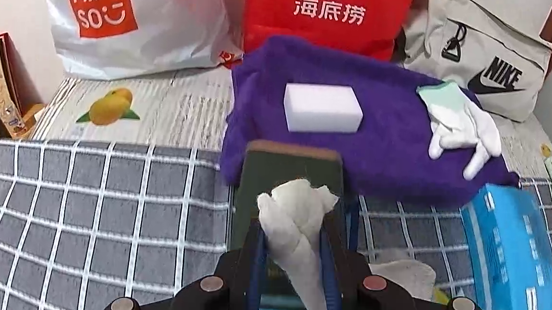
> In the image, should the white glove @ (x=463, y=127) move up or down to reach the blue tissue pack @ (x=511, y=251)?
Down
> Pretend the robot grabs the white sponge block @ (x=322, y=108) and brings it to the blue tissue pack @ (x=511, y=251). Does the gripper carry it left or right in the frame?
Right
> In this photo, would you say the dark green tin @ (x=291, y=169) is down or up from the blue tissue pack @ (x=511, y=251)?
Up
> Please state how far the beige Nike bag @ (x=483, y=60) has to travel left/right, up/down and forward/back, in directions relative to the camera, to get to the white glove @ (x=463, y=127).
3.1 inches to the left; 4.5 inches down; 1.6 inches back
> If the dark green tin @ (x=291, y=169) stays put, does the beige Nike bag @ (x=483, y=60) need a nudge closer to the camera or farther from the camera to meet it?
Closer
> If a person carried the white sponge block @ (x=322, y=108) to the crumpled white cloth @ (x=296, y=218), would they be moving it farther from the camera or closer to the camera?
Closer
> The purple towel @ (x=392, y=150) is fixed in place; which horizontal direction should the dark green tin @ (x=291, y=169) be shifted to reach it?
Right
